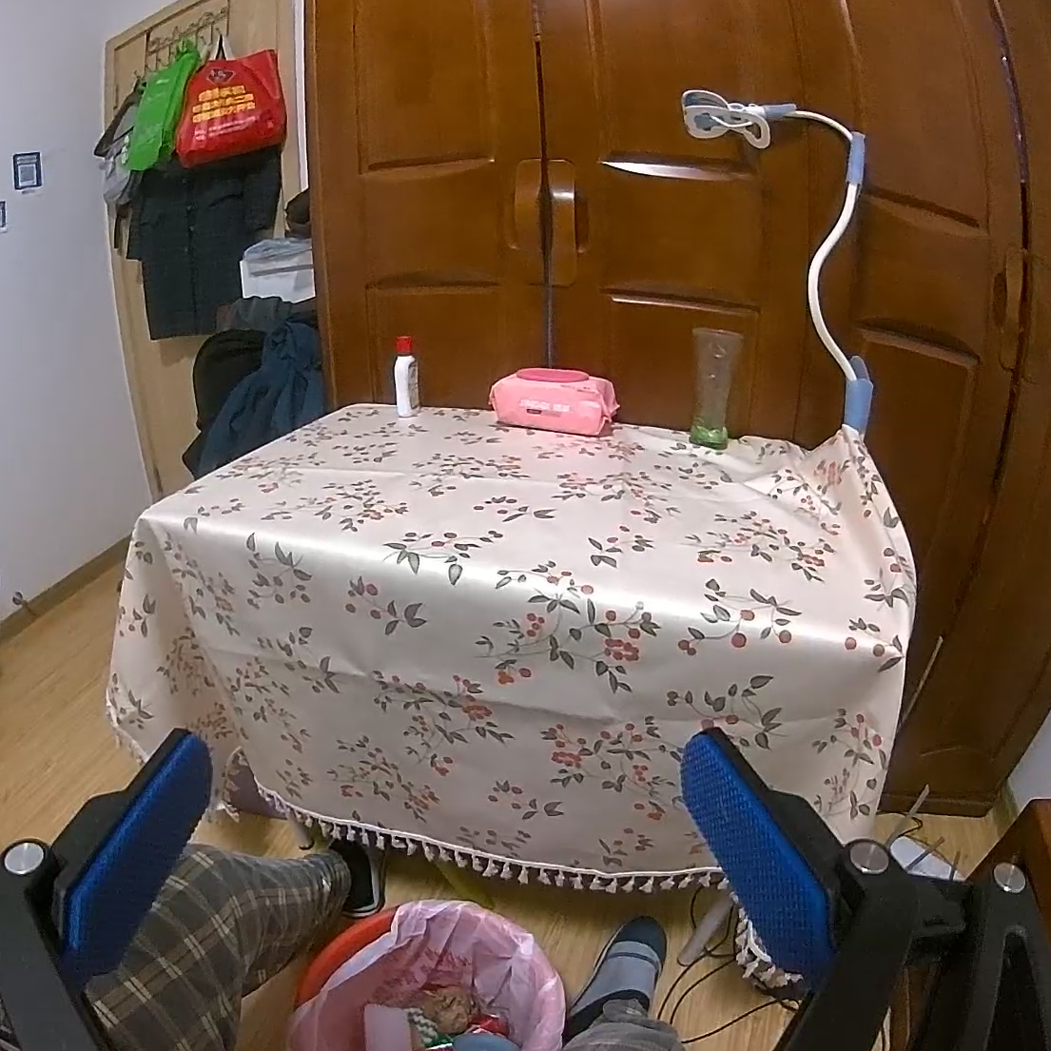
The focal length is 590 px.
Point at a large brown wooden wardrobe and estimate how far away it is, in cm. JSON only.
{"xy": [430, 175], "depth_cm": 76.2}
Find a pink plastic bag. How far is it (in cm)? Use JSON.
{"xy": [436, 943], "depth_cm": 67.0}
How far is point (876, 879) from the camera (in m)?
0.063
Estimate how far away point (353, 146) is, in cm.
77.5
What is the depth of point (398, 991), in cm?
69.9
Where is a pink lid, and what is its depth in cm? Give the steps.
Position in the image: (535, 372)
Edges: (516, 373), (590, 377)
Span in pixels = √((590 - 516)² + (377 - 373)²) = 74 px
Actual span ≈ 10.7 cm
Depth = focal length × actual span / span in pixels = 590 × 10.7 / 74 = 85.3 cm
